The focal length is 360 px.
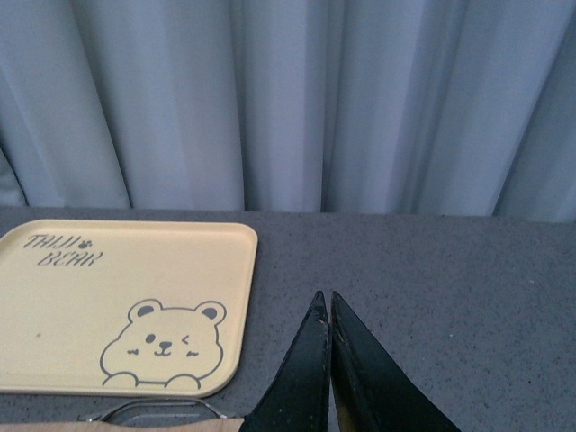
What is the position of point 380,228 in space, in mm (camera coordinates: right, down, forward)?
(122, 10, 477)

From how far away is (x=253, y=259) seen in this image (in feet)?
1.32

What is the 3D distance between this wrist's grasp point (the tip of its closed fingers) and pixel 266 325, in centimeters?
25.4

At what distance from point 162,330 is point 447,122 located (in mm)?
423

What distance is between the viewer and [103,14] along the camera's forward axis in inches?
14.74

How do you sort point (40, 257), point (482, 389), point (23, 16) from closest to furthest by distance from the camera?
point (482, 389) → point (23, 16) → point (40, 257)

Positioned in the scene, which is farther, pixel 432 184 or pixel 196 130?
pixel 432 184

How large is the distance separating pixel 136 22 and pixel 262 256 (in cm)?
28.3

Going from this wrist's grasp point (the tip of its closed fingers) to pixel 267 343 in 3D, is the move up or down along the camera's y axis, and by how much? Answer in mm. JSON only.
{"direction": "down", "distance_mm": 89}

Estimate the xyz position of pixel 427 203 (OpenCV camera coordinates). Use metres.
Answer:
(0.209, -0.025, 0.537)

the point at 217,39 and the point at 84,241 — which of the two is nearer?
the point at 217,39

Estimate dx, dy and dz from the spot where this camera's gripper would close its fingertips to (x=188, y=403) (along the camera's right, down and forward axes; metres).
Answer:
(-0.085, 0.118, 0.173)

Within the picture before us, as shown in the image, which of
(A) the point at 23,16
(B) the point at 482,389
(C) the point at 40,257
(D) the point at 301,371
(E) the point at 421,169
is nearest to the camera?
(D) the point at 301,371

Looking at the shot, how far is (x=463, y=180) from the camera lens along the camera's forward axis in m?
0.49

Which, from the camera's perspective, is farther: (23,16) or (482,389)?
(23,16)

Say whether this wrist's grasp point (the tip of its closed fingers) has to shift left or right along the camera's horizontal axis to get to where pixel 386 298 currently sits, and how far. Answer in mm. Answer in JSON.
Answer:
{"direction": "right", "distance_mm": 94}

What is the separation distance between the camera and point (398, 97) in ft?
1.40

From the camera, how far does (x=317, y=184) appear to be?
1.656 feet

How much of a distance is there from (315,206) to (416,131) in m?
0.17

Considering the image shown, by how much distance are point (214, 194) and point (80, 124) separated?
0.587 ft

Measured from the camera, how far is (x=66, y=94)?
0.40m

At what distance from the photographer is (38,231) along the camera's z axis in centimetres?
45.6

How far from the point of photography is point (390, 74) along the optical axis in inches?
16.47

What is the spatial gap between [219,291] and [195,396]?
116 mm

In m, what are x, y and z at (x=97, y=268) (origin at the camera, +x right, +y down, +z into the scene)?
(-0.215, 0.054, 0.402)

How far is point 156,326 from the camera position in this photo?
33.4cm

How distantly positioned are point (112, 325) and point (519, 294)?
41.4 cm
